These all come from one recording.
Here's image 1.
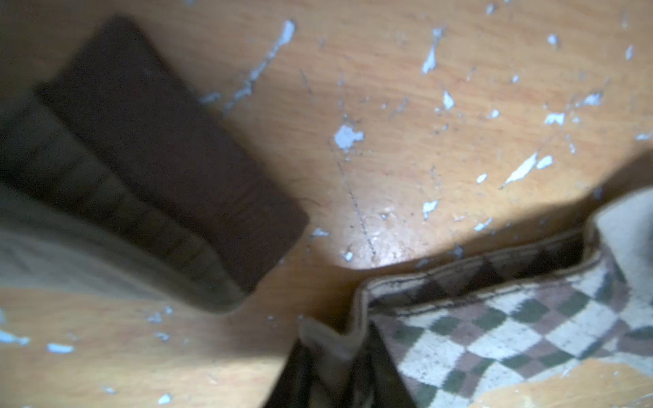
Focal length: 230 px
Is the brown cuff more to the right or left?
left
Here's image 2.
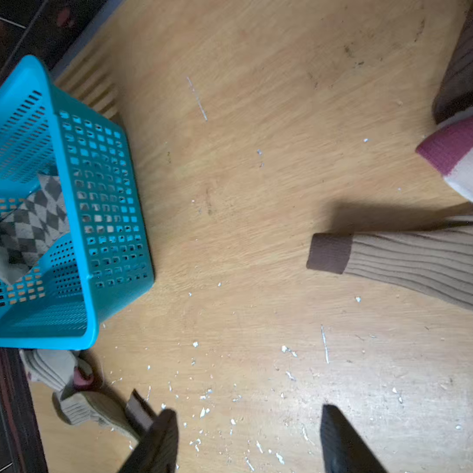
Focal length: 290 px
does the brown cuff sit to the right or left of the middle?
right
